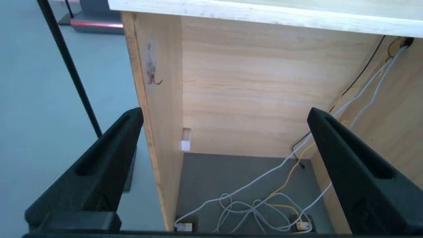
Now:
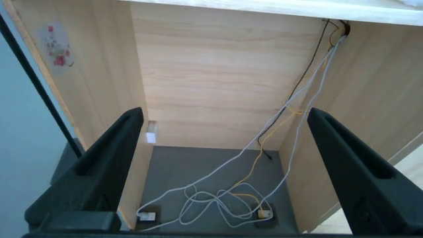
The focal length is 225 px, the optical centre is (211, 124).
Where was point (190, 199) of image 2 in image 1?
[226, 210]
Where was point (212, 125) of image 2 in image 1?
[247, 134]
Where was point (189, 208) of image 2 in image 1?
[226, 219]
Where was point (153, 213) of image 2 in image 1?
[190, 224]
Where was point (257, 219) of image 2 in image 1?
[296, 231]
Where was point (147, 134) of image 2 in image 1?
[182, 142]
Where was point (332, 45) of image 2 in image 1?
[390, 56]
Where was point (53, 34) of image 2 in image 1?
[150, 52]
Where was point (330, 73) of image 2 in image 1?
[383, 84]
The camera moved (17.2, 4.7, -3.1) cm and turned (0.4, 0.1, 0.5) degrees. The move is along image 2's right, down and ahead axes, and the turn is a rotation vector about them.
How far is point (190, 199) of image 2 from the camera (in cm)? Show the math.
Match in image 1: (226, 210)
Lens distortion: small
Corrected for the turn = (226, 210) rotated by (-0.4, -0.1, -0.5) degrees = (226, 212)
Parallax in x = 226 − 190 = 36 px
Pixels from centre = 226 − 211 = 15 px
Depth = (focal length × move right − pixels from centre × move ahead) / parallax = (225 × 17.2 − 15 × (-3.1)) / 36 = (3870 − (-46.5)) / 36 = 3916.5 / 36 = 108.8 cm
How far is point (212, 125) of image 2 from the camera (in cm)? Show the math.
Match in image 1: (247, 134)
Lens distortion: small
Corrected for the turn = (247, 134) rotated by (-0.4, -0.1, -0.5) degrees = (247, 135)
Parallax in x = 247 − 212 = 35 px
Pixels from centre = 247 − 211 = 36 px
Depth = (focal length × move right − pixels from centre × move ahead) / parallax = (225 × 17.2 − 36 × (-3.1)) / 35 = (3870 − (-111.6)) / 35 = 3981.6 / 35 = 113.8 cm
